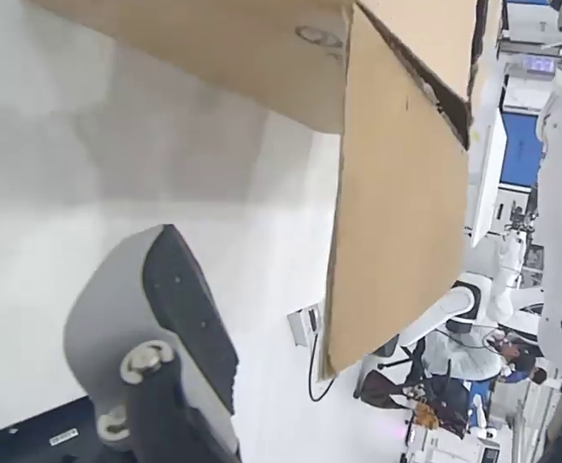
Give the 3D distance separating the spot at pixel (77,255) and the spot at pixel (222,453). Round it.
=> about 8 inches
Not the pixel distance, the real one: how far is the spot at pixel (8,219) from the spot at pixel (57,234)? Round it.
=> about 1 inch
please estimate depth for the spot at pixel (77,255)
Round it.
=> about 10 inches
